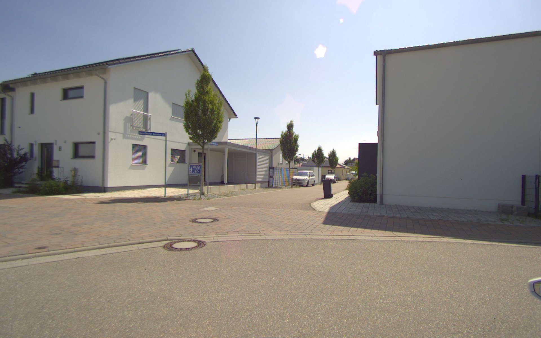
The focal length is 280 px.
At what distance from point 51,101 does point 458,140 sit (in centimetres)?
2036

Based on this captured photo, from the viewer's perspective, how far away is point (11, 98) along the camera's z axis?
56.0 ft

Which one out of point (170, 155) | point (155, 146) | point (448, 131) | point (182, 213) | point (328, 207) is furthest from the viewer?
point (170, 155)

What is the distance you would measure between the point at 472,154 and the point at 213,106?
1117 centimetres

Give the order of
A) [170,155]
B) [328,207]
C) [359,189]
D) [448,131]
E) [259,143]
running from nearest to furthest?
1. [328,207]
2. [448,131]
3. [359,189]
4. [170,155]
5. [259,143]

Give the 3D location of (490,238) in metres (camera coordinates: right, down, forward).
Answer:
(4.69, 1.40, 5.98)

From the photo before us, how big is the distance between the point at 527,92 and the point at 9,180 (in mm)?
25357

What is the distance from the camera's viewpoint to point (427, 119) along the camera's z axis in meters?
10.8

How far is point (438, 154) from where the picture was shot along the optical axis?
1066 centimetres

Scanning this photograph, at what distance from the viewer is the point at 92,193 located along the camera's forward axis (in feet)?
41.9

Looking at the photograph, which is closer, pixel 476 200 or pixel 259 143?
pixel 476 200

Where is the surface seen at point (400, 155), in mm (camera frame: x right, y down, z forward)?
(5131, -601, 11113)

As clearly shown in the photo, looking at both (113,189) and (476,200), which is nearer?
(476,200)

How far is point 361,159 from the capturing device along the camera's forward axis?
15.1 metres

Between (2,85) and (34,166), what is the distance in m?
5.20

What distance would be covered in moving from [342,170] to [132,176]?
204ft

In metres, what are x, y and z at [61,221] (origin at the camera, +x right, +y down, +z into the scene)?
(-5.13, 1.18, 6.73)

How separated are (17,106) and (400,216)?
21754mm

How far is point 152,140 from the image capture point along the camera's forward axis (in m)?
16.9

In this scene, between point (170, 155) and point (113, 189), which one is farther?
point (170, 155)

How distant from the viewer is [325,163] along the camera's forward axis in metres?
68.5

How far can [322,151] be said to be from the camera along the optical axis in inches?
1649

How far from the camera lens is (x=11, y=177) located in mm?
16299
